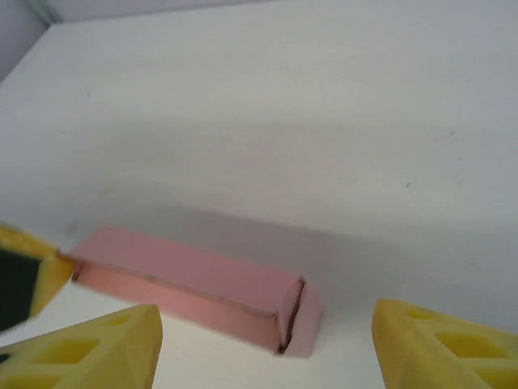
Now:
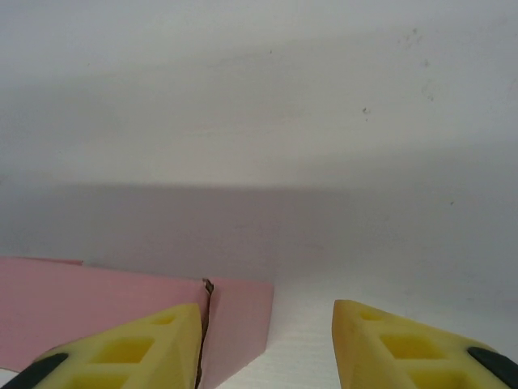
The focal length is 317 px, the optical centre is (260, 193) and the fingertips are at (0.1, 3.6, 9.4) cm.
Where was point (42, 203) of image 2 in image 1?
[140, 212]
